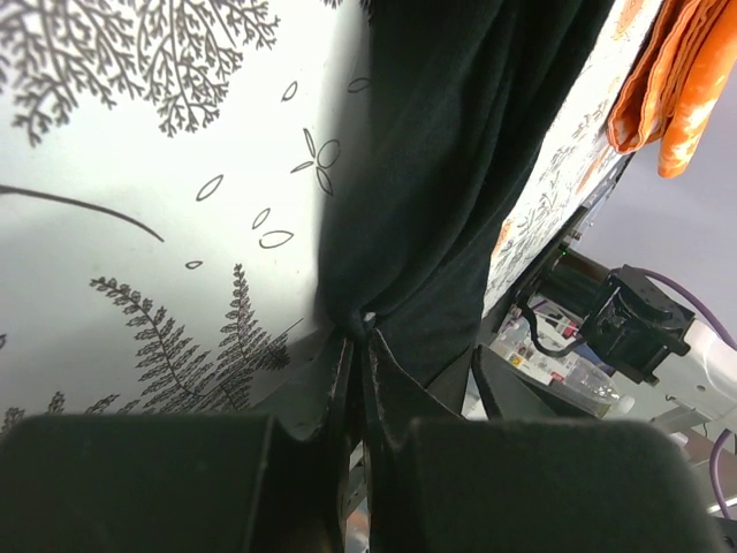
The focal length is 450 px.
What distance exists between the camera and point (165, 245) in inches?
2.89

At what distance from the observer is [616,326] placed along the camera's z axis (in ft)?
1.428

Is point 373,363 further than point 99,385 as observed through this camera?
Yes

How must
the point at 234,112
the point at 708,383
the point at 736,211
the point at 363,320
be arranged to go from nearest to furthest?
the point at 234,112
the point at 363,320
the point at 708,383
the point at 736,211

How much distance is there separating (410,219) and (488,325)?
33.1cm

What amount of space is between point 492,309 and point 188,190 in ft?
1.171

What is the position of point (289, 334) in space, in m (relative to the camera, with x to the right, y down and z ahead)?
(-0.019, 0.015, 0.123)

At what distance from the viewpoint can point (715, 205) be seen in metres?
0.616

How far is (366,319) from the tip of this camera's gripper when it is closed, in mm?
17

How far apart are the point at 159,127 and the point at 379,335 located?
0.276 feet

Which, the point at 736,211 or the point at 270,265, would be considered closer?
the point at 270,265

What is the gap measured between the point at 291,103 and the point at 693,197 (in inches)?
28.98

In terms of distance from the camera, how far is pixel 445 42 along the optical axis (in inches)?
3.50

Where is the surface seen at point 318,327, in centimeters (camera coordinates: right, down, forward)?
(-1.2, 1.4, 13.6)

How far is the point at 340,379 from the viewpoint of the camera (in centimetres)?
10.4

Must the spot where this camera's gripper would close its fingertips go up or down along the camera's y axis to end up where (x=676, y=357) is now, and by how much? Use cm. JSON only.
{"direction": "down", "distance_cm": 5.2}

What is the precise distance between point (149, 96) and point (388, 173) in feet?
0.181

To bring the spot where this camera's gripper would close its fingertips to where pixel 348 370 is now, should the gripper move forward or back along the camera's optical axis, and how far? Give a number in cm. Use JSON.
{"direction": "back", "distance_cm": 3.4}

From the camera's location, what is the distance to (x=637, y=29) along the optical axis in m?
0.264

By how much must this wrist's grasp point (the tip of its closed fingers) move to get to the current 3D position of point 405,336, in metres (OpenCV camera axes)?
(0.018, 0.002, 0.011)

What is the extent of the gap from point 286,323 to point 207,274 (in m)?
0.037

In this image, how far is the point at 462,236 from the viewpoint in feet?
0.441

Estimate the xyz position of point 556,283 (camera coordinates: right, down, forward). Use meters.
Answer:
(0.209, 0.003, 0.478)

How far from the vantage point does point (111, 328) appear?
2.89 inches

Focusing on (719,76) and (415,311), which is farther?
(719,76)

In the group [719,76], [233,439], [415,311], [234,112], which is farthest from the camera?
[719,76]

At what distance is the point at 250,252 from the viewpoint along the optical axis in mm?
91
